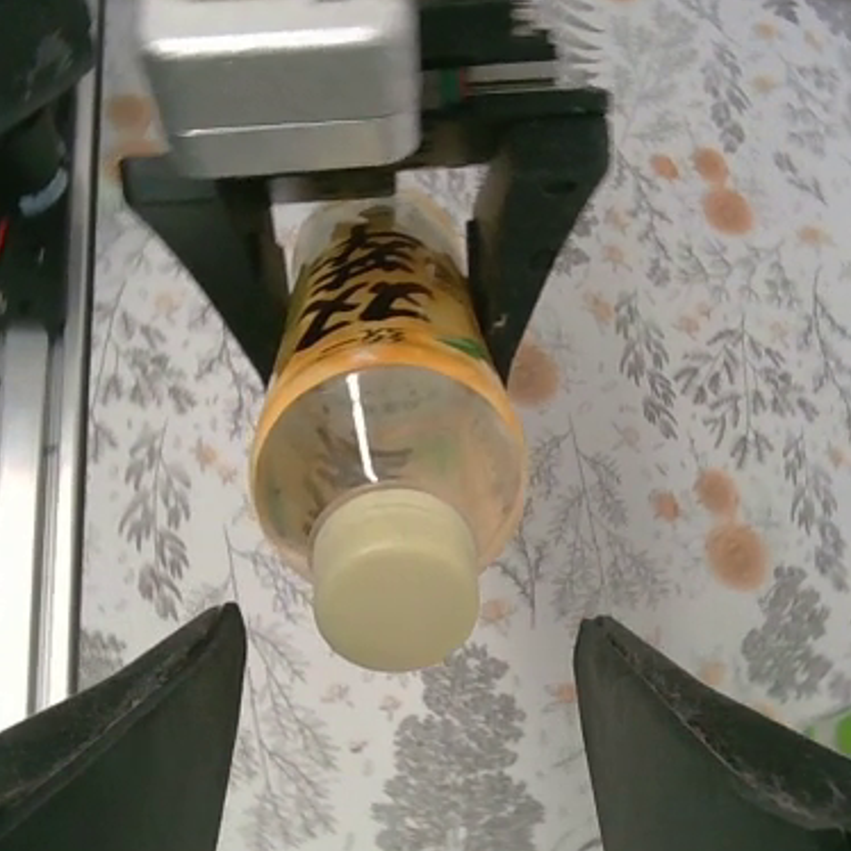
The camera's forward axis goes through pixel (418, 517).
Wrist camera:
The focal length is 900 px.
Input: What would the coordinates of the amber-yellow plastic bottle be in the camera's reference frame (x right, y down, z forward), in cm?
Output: [-0.5, -1.4, 16.9]
